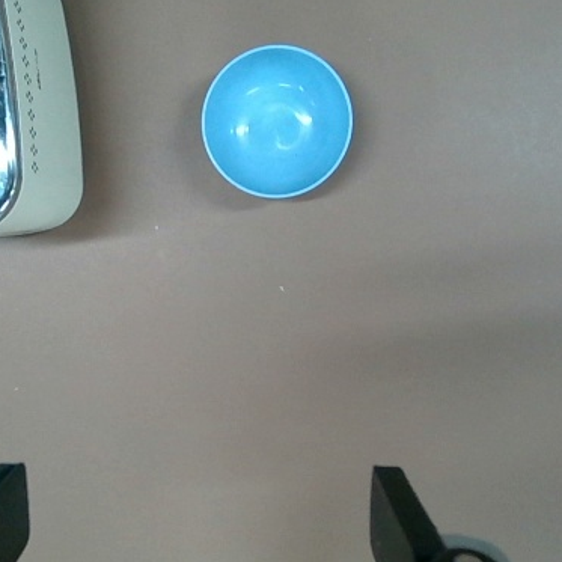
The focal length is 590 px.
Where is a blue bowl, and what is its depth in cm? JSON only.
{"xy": [276, 122], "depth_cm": 56.3}
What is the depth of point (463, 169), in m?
0.570
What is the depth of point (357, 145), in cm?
57.4
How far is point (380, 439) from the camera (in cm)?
60.1
